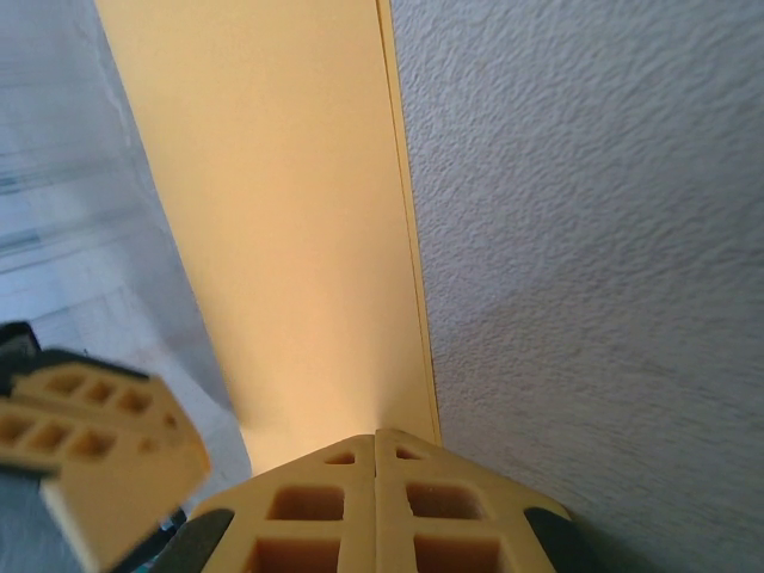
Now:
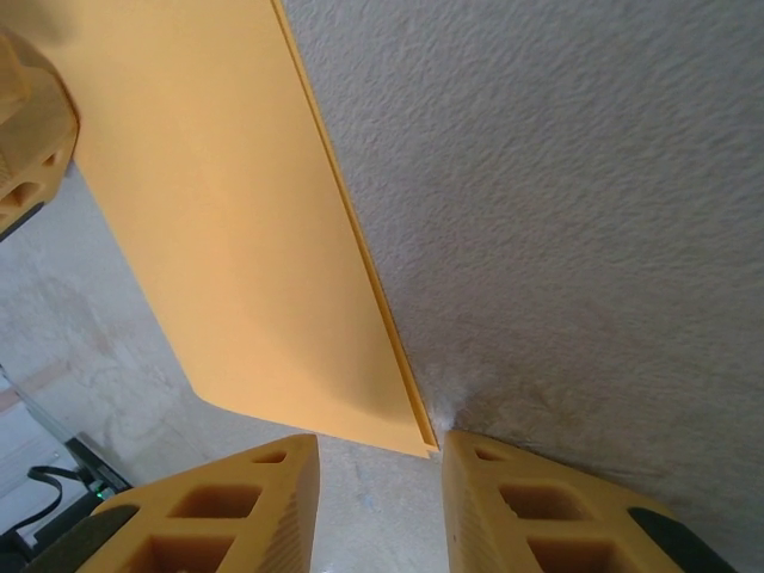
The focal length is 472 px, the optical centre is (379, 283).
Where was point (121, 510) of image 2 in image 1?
on the gripper
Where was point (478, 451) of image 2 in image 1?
on the gripper
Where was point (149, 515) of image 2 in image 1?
on the gripper
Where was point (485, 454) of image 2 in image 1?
on the gripper
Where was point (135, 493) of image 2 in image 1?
on the gripper
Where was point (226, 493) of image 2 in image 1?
on the gripper
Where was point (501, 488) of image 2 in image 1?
on the gripper
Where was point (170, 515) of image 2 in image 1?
on the gripper
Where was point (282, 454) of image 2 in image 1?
on the gripper
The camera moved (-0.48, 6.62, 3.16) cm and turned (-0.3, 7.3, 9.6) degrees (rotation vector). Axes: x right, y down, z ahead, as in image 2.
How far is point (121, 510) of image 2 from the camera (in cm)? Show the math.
In image 1: it moves with the camera, so can't triangulate
Depth ≈ 6.3 cm
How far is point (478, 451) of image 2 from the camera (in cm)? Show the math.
In image 1: it moves with the camera, so can't triangulate
Depth ≈ 8.2 cm
